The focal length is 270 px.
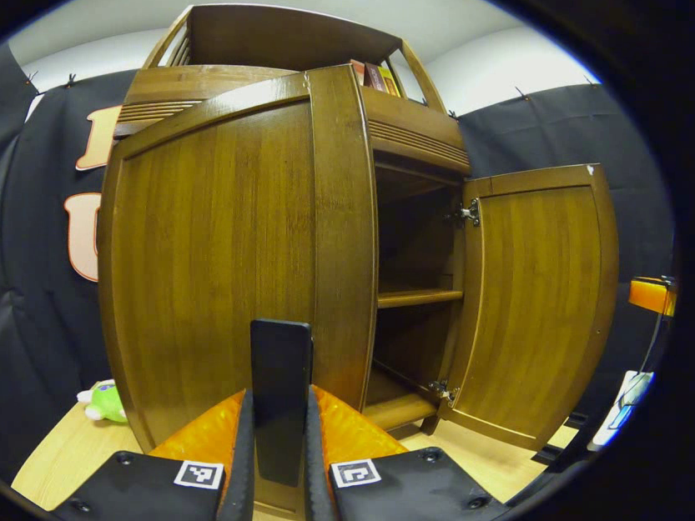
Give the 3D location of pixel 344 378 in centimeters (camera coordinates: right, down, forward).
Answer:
(0.2, 8.1, 15.0)

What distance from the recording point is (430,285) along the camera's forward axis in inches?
20.99

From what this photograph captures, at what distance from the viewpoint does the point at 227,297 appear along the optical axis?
0.161 metres

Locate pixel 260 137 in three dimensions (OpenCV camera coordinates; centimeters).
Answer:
(-5.4, -9.8, 16.0)

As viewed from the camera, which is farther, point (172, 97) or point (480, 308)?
point (480, 308)

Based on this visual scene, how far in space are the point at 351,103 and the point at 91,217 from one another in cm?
81.5

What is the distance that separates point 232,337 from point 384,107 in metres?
0.422

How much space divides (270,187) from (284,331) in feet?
0.348

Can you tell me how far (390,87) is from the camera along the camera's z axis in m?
0.574

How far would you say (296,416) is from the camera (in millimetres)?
104

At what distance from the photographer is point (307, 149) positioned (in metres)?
0.160

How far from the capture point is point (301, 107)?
0.155 meters

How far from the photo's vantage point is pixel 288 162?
0.161 metres

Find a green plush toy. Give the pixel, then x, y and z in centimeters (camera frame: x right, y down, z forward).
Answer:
(104,401), at (-51.6, 37.2, 32.7)

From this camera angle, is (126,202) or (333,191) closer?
(333,191)

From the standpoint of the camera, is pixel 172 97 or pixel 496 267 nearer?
pixel 172 97

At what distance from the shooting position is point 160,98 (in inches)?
8.37

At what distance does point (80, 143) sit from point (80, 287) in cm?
56.8
